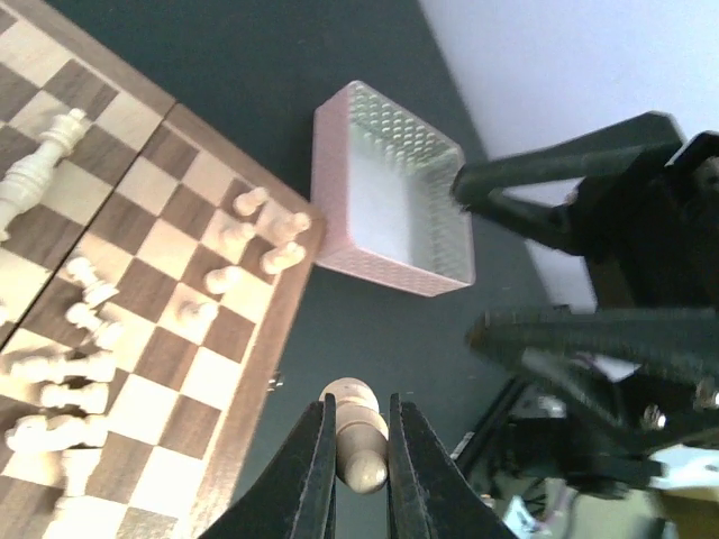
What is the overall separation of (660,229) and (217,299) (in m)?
0.24

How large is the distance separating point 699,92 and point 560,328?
1.960 ft

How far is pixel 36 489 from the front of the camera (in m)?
0.20

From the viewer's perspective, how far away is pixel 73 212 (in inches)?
9.61

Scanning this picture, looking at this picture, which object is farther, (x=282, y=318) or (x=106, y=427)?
(x=282, y=318)

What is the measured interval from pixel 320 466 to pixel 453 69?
71.7 centimetres

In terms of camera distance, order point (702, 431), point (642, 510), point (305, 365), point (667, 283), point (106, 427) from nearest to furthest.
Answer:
point (702, 431) → point (667, 283) → point (106, 427) → point (305, 365) → point (642, 510)

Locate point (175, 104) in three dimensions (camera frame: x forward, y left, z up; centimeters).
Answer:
(30.4, 12.9, 11.6)

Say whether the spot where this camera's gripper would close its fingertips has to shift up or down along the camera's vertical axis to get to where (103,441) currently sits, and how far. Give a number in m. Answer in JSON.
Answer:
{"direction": "down", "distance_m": 0.051}

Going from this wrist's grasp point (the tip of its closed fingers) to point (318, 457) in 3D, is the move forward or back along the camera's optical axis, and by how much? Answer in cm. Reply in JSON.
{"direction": "back", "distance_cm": 2.9}

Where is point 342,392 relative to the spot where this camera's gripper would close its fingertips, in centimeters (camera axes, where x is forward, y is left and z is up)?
(2.4, 0.6, 0.1)

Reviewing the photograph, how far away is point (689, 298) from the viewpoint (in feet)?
0.49

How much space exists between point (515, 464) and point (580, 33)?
0.56 meters

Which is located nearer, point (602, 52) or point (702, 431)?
point (702, 431)

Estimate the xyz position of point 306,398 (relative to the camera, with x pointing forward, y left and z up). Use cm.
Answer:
(34.5, 4.3, -9.8)

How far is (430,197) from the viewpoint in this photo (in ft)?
1.73

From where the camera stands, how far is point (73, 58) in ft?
0.87

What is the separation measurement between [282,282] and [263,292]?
0.062 ft

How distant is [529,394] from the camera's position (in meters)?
0.55

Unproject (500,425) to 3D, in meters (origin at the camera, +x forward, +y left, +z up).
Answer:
(0.496, -0.157, -0.173)

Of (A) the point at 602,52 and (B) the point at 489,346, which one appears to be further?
(A) the point at 602,52

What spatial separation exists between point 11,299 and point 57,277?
0.87 inches

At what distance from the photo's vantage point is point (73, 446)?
212 mm

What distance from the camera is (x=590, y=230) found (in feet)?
0.60

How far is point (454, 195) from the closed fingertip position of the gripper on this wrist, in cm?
10.2

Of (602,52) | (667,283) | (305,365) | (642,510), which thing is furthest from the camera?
(642,510)

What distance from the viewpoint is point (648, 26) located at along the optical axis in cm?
54.2
